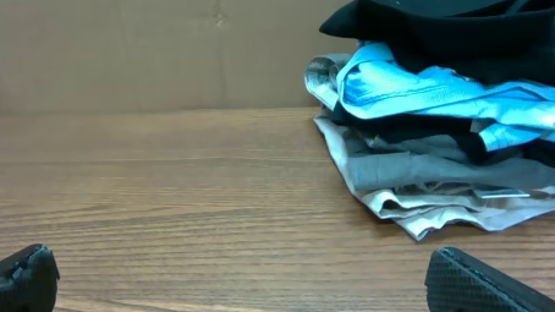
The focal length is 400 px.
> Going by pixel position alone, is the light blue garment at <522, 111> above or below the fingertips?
In the frame, the light blue garment at <522, 111> is above the fingertips.
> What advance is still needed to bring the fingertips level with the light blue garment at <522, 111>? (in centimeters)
Still 22.1 cm.
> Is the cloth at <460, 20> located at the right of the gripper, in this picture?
yes
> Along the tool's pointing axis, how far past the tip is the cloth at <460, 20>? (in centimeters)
I'd say 22.7 cm.
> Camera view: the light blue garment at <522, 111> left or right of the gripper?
I'd say right.
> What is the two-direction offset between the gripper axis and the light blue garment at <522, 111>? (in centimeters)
It's 22.5 cm to the right and 5.3 cm down.
